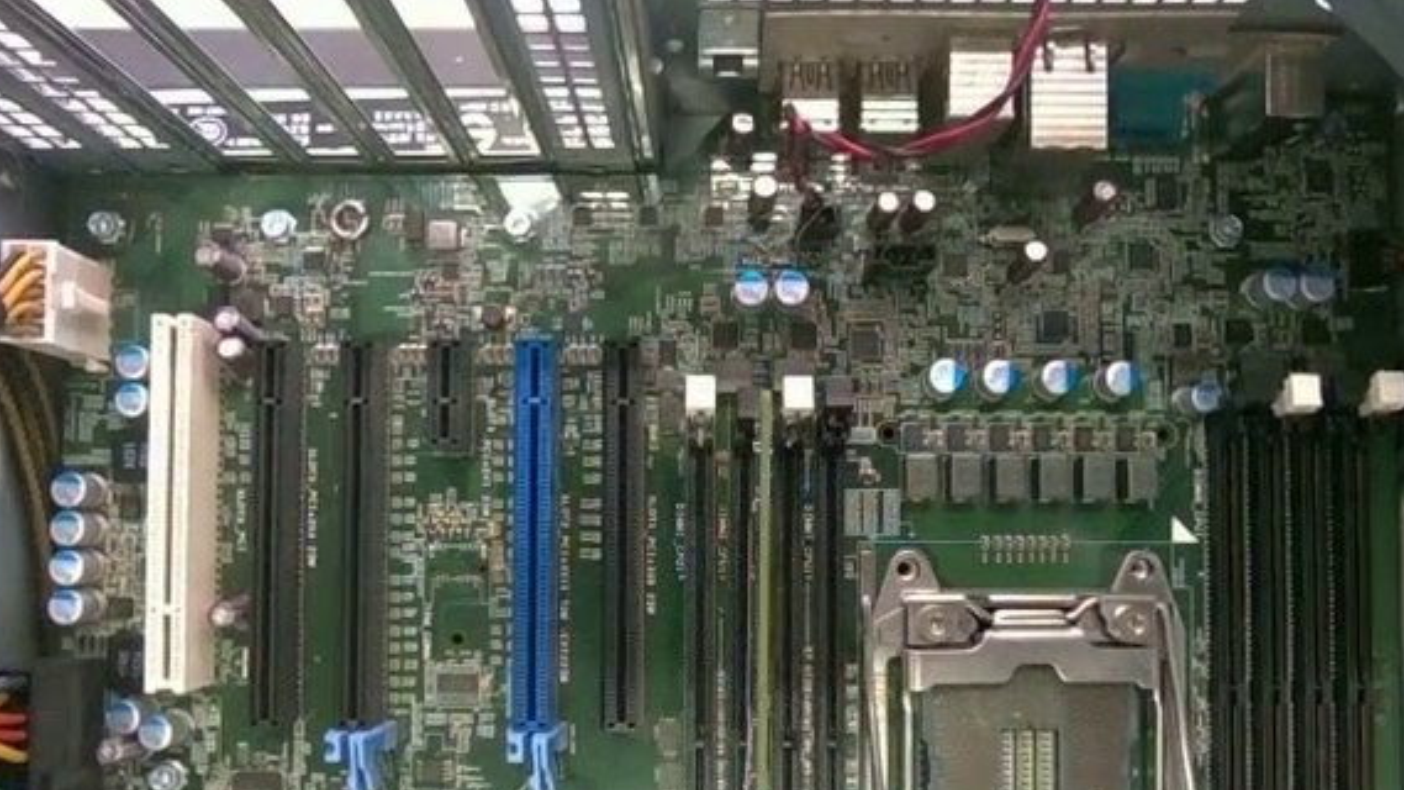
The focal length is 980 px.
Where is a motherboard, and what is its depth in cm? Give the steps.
Pixel: (906, 532)
Edge pixels: (62, 605), (1395, 597)
Apparent span = sqrt((1395 - 62)^2 + (605 - 597)^2) = 1333 px
Actual span: about 31.4 cm
Depth = focal length * actual span / apparent span = 980 * 31.4 / 1333 = 23.1 cm
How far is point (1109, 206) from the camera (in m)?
0.23
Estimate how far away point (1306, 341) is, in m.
0.23
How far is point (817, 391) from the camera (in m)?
0.22
